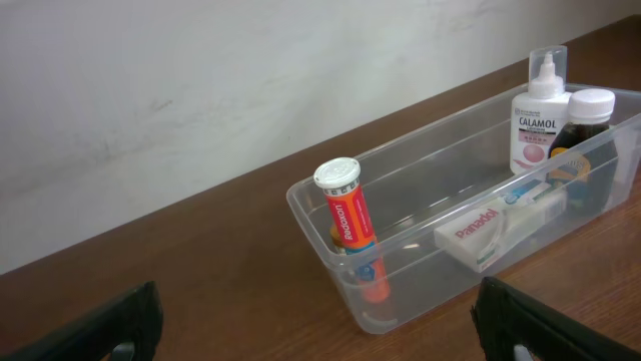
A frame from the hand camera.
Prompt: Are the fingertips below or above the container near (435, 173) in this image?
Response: Below.

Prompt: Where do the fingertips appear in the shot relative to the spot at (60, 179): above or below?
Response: Below.

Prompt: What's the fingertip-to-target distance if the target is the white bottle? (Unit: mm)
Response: About 338 mm.

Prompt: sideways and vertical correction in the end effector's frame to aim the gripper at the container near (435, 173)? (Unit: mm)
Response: Right: 127 mm / down: 81 mm.

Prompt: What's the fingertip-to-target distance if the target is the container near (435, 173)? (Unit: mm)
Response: About 301 mm.

